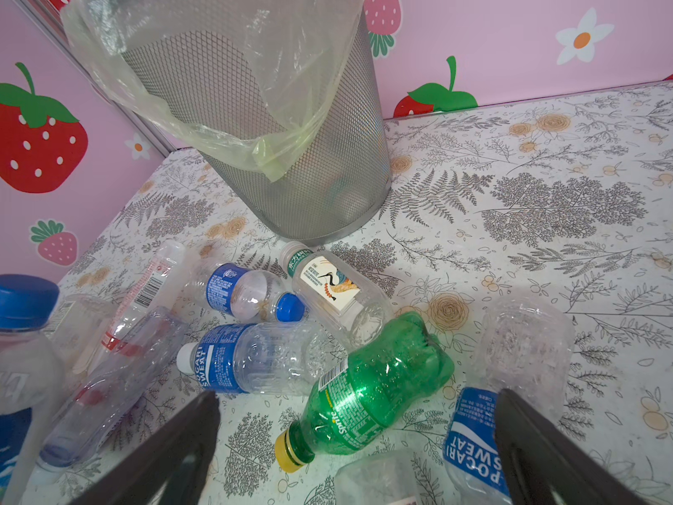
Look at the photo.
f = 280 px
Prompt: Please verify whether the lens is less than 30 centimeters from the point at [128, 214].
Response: No

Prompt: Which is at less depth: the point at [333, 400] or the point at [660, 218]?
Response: The point at [333, 400]

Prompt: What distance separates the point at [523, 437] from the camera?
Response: 7.6 centimeters

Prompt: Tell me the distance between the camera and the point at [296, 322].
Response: 28.9 centimeters

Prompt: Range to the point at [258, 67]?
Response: 20.5 centimeters

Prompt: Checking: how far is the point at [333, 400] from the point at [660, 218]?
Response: 34.9 centimeters

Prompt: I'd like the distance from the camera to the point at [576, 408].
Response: 20.6 centimeters

